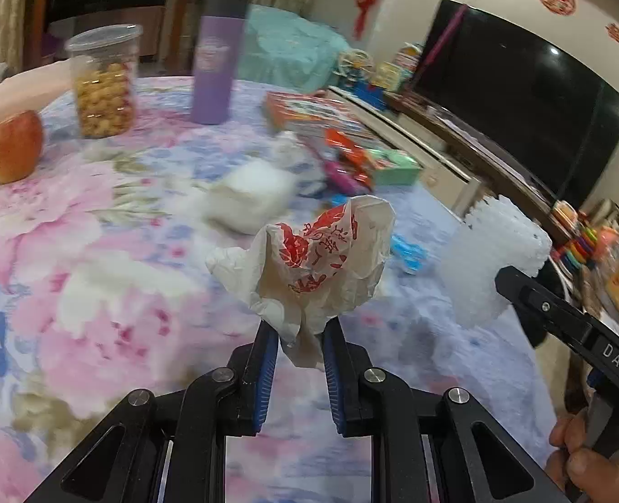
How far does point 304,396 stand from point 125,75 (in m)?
0.384

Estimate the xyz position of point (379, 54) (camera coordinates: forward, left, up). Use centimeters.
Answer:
(161.4, -52.5, 141.6)

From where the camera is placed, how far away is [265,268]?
99 millimetres

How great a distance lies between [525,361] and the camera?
0.203 m

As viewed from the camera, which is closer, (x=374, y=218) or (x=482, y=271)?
(x=374, y=218)

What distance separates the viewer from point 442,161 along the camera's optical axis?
122.7 cm

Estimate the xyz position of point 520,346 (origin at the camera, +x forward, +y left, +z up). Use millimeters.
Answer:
(215, -219, -96)

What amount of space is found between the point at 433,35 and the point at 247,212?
5.470 ft

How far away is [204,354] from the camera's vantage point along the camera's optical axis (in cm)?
14.6

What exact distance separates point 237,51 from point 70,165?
0.255 metres

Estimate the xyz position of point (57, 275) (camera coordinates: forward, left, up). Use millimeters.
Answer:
(138, 178, -17)

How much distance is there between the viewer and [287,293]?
0.323 feet

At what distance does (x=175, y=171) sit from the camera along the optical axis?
0.260 m

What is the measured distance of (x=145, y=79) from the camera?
452mm

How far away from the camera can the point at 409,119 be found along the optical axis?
1.332m

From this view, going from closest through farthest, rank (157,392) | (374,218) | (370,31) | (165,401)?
(165,401)
(374,218)
(157,392)
(370,31)

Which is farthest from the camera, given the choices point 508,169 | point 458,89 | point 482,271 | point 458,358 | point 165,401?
point 458,89

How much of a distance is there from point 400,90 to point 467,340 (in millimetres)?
1690

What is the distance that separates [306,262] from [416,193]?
0.321 m

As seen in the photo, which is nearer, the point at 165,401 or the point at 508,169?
the point at 165,401

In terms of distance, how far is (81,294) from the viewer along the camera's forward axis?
13.9 cm

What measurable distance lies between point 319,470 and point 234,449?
1.82 inches
